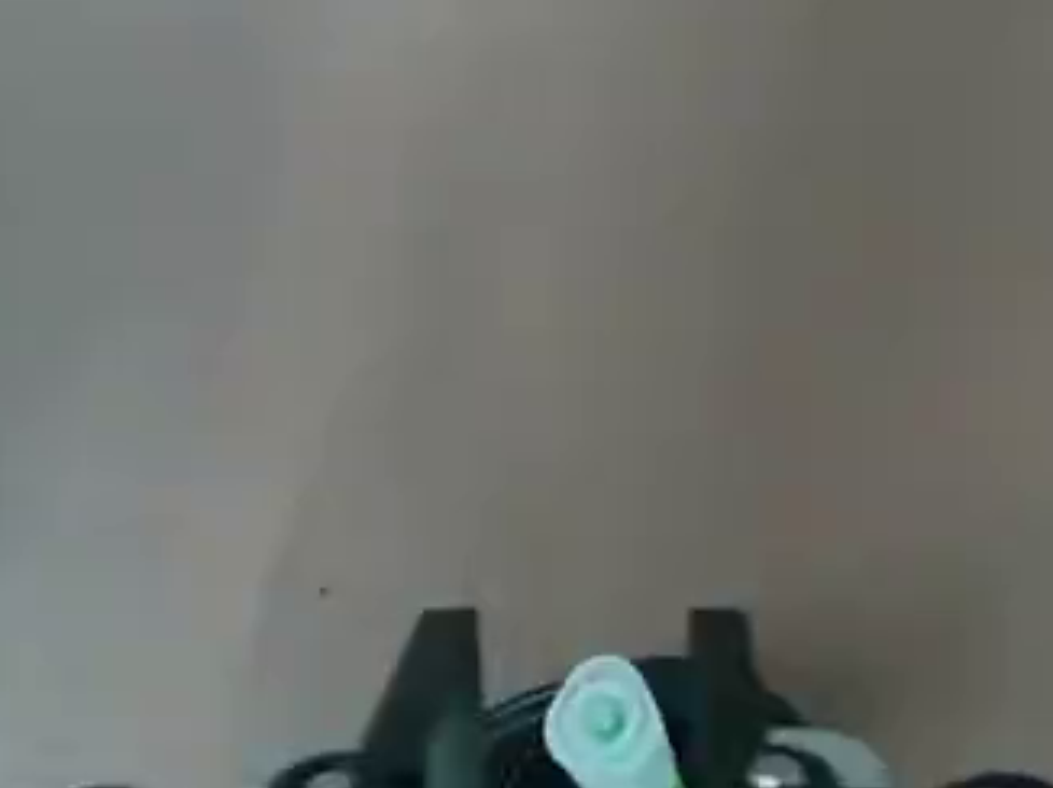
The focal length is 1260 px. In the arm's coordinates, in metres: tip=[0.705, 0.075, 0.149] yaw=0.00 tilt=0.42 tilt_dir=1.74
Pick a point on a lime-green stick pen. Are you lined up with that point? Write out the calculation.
Lime-green stick pen: pixel (621, 757)
Going straight down, the gripper lands at: (591, 669)
Gap right in the picture ~ 0.003 m
Gap up in the picture ~ -0.010 m
Picture right, in the arm's axes = (cos(yaw), sin(yaw)) = (cos(0.00), sin(0.00)) = (1.000, 0.000)
Picture up, in the arm's axes = (-sin(yaw), cos(yaw)) = (0.000, 1.000)
Move = gap right * picture right + gap up * picture up = 0.003 * (1.000, 0.000) + (-0.010) * (0.000, 1.000) = (0.003, -0.010) m
New position = tip + move = (0.705, 0.075) + (0.003, -0.010) = (0.708, 0.065) m
Length of the move = sqrt(0.003**2 + (-0.010)**2) = 0.010 m
Lined up (within 0.02 m)? 0.010 < 0.02, so yes
